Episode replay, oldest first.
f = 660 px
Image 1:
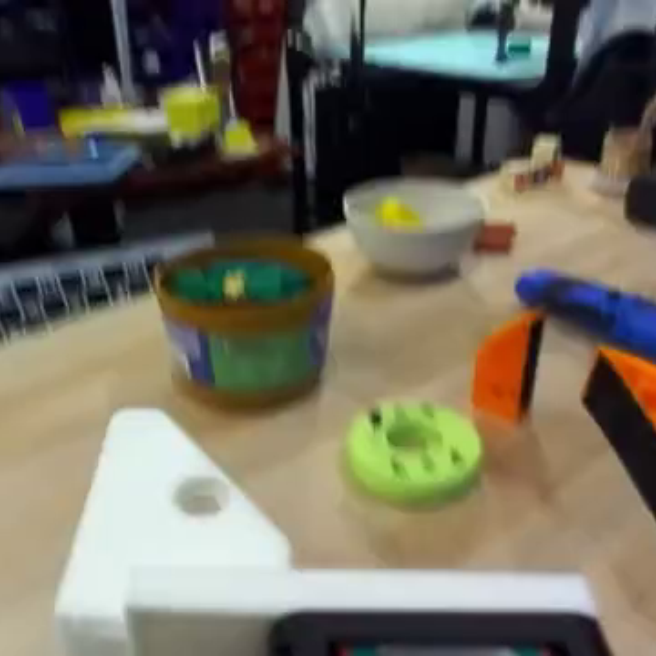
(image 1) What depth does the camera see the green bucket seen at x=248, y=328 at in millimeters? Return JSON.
{"value_mm": 462}
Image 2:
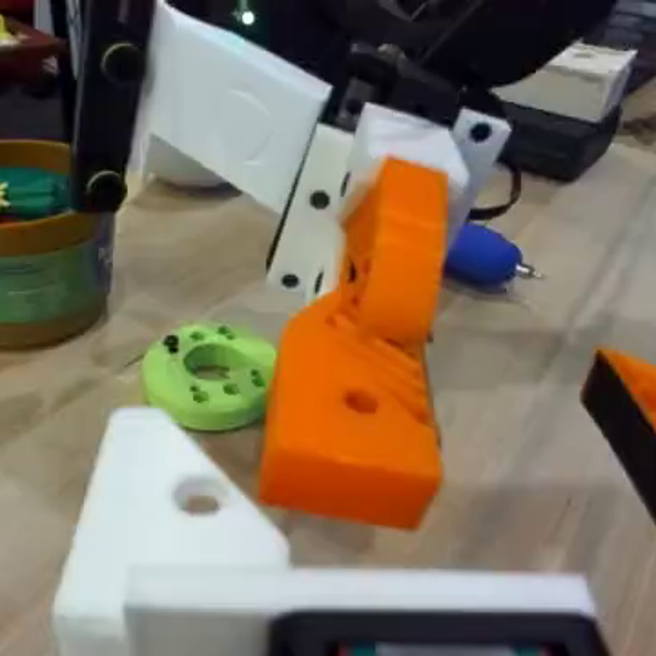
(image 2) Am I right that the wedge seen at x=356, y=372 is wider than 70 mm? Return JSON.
{"value": false}
